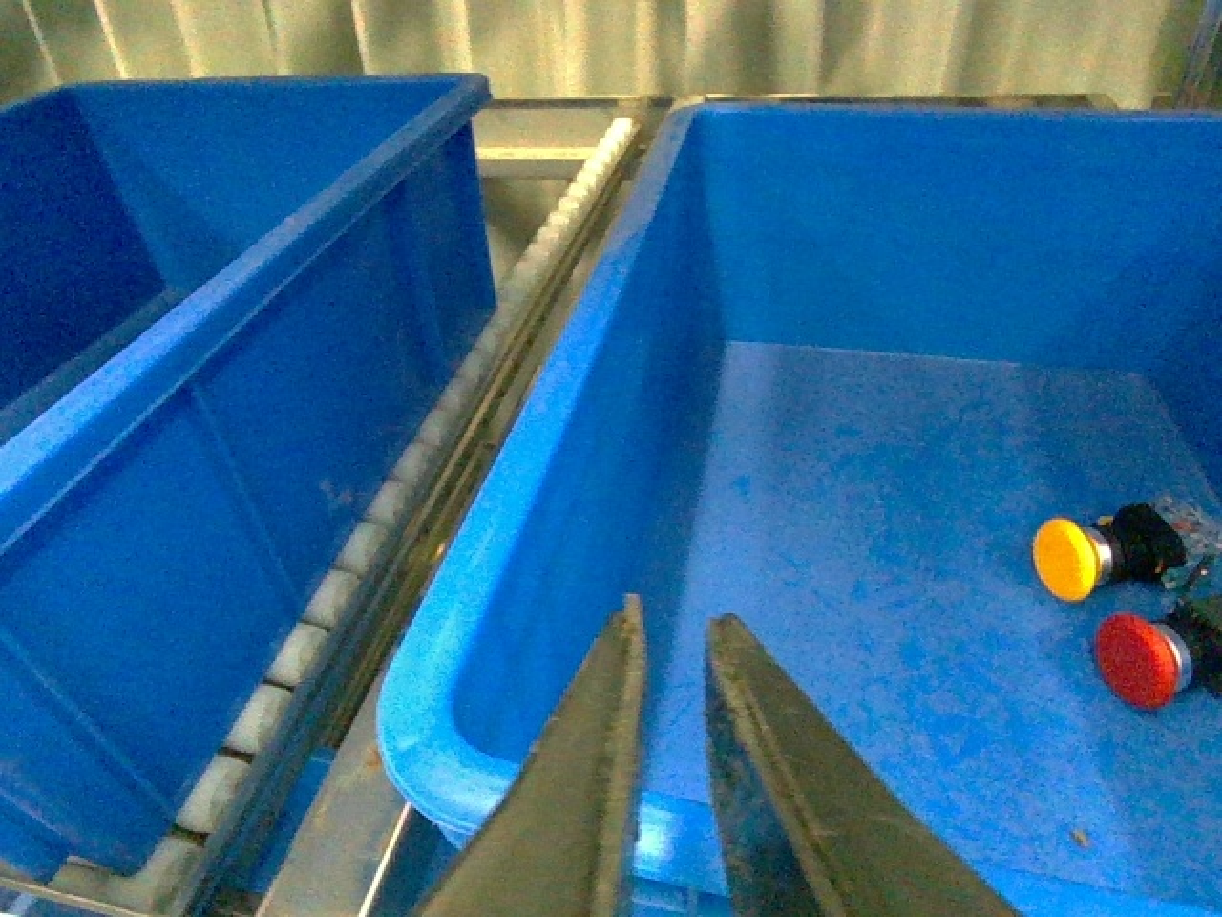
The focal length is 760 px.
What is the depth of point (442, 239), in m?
0.511
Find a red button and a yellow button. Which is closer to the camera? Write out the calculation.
Red button: pixel (1140, 660), depth ≈ 31.4 cm
Yellow button: pixel (1070, 558), depth ≈ 35.8 cm
Depths: 31.4 < 35.8
Closer: red button
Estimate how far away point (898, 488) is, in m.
0.444
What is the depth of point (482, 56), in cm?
94.9
